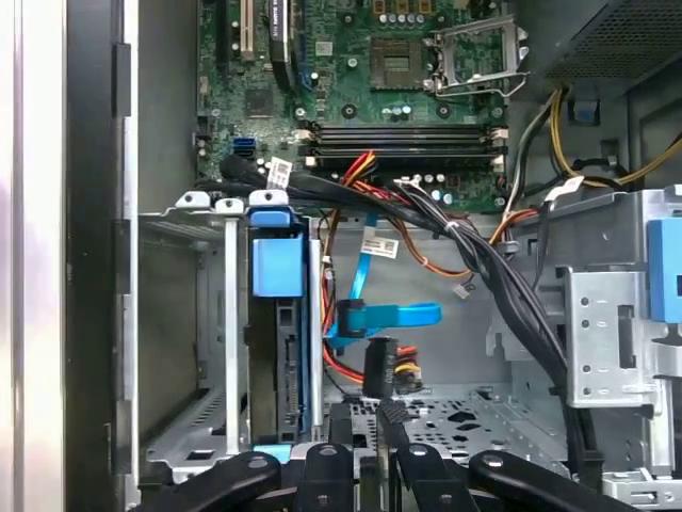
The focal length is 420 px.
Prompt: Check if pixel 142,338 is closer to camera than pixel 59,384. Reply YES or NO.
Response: YES

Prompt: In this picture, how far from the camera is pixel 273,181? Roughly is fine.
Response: 26 centimetres

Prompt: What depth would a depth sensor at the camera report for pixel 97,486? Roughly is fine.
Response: 17 centimetres

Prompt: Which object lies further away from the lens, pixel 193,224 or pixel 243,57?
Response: pixel 243,57

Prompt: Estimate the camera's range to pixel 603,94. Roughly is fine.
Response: 34 centimetres

